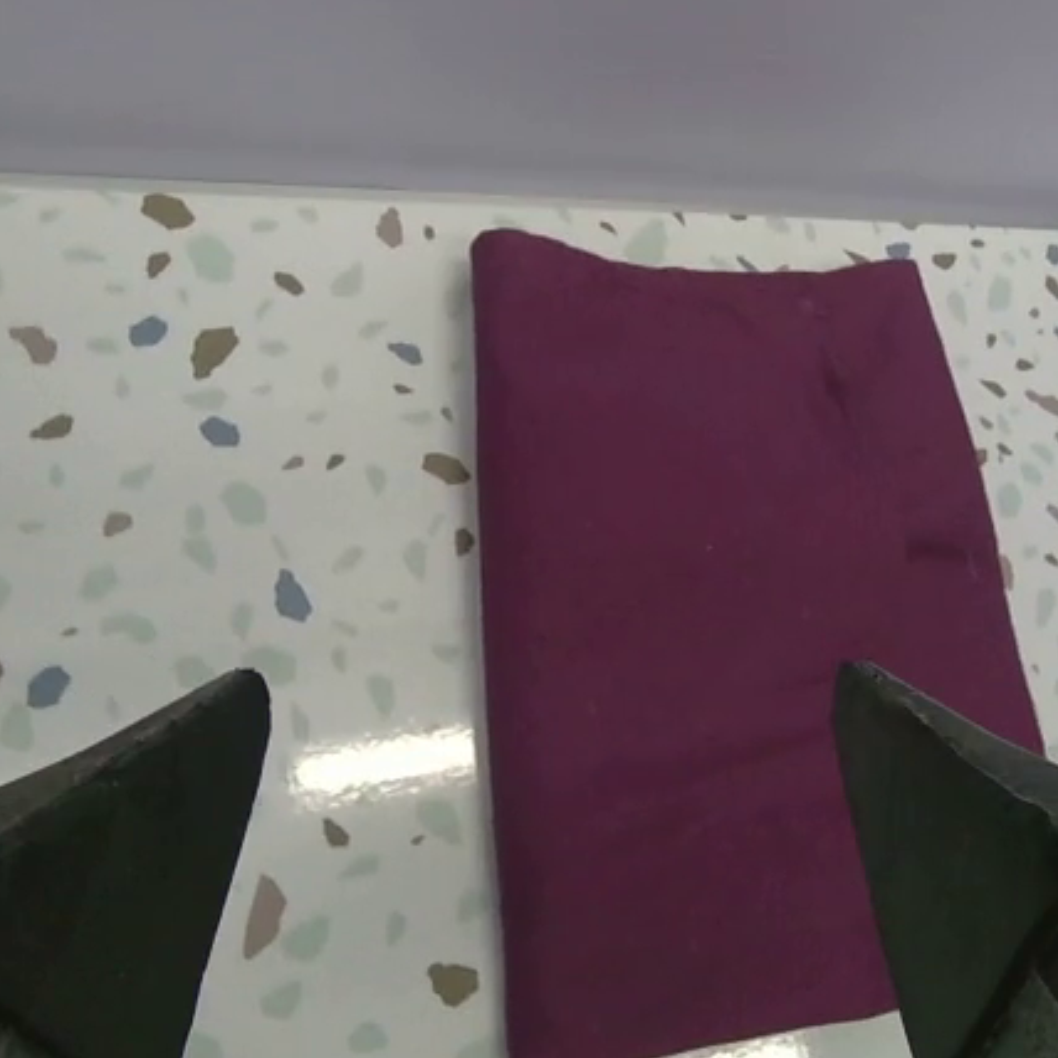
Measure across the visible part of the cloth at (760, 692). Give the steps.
Physical span ≈ 34.6 cm
Edge pixels: (738, 275), (778, 1030)
Span in the image = √((778 − 738)² + (1030 − 275)²) = 756 px
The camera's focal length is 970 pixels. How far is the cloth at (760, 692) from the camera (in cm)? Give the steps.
Distance = focal length × physical span / span in the image = 970 × 34.6 / 756 = 44.4 cm
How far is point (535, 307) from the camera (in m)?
0.438
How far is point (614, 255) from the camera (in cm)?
48.1
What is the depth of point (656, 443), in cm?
44.6
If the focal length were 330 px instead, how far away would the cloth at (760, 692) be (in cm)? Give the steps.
Distance = focal length × physical span / span in the image = 330 × 34.6 / 756 = 15.1 cm
